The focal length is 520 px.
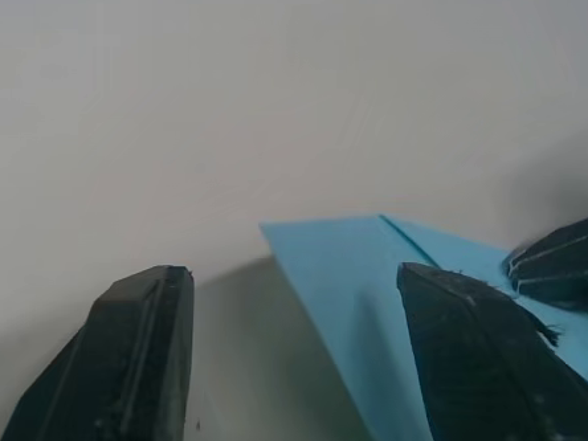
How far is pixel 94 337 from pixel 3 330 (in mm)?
59

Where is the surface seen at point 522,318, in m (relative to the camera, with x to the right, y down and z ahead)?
(0.031, 0.013, 0.073)

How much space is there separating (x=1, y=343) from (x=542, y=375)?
0.102 m

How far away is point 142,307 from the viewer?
0.226 feet

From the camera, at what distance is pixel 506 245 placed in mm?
187

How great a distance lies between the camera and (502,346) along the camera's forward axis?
6.7cm

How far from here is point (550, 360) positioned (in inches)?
2.58

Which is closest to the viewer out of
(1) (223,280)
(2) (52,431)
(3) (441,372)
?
(2) (52,431)

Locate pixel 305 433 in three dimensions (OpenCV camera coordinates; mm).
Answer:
(2, 47, 113)

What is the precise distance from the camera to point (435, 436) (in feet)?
0.276

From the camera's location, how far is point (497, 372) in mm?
65

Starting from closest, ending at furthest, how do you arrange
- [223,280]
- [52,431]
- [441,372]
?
1. [52,431]
2. [441,372]
3. [223,280]

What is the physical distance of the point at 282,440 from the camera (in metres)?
0.111

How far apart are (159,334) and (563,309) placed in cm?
14.0

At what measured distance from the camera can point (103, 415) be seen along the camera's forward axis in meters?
0.054

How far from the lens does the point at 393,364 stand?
0.382 feet

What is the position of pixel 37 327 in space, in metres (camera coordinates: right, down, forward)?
(-0.057, 0.024, 0.111)

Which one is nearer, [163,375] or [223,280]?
[163,375]

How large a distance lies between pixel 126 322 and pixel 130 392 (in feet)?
0.038

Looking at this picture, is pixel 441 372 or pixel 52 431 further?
pixel 441 372
